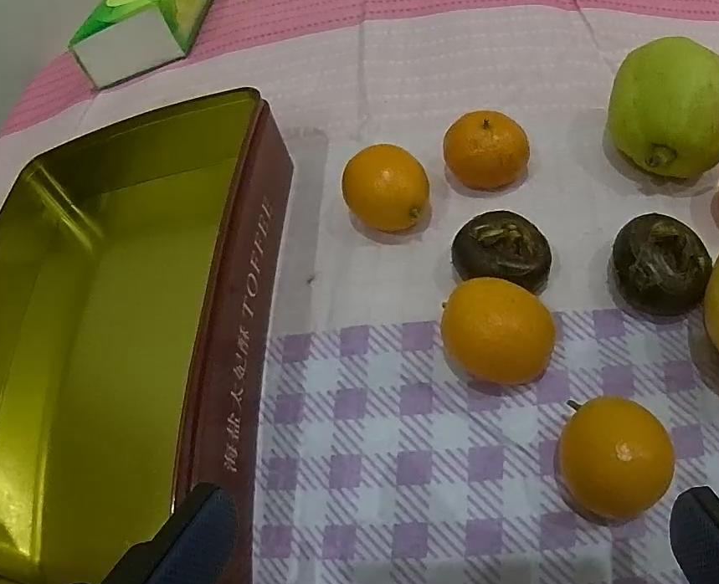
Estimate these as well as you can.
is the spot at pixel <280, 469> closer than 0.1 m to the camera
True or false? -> false
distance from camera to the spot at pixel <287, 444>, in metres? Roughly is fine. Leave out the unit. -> 0.19
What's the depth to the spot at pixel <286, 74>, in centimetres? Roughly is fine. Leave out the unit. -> 32
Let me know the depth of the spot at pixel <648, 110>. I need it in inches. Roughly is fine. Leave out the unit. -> 7
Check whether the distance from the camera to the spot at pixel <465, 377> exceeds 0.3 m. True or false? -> false
